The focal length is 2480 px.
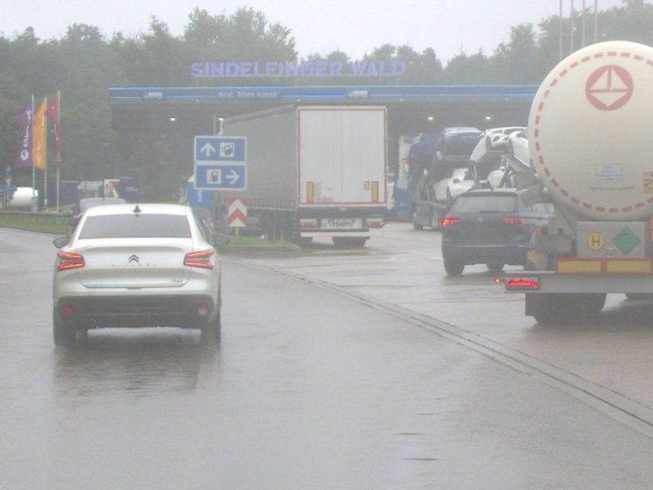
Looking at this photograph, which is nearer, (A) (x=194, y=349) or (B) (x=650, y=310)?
(A) (x=194, y=349)

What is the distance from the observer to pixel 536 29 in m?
28.2

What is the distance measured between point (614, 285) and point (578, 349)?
10.4 feet

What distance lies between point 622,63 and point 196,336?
6313 millimetres

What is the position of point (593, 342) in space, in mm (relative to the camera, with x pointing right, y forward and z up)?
(2797, 25941, -1016)

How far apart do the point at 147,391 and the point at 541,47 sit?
6495 mm

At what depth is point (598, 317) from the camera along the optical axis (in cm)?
2788

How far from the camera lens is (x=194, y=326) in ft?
82.8

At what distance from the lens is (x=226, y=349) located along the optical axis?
25.0m

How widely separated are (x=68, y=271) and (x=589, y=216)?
6.83m

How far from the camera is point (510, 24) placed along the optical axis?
1112 inches

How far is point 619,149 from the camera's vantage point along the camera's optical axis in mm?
28022

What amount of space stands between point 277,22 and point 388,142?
521 centimetres

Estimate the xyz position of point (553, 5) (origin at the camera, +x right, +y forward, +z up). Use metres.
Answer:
(2.59, 28.25, 2.72)

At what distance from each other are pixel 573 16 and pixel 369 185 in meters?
40.2

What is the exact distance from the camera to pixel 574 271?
2786cm

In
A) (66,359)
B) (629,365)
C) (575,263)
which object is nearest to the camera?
(629,365)

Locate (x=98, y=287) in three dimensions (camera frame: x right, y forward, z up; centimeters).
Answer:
(-230, 2507, -43)

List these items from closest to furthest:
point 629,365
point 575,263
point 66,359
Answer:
point 629,365
point 66,359
point 575,263

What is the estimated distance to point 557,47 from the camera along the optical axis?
28.3m

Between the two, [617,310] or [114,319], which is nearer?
[114,319]

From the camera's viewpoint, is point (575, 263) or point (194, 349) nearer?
point (194, 349)

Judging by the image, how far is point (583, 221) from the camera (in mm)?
28426
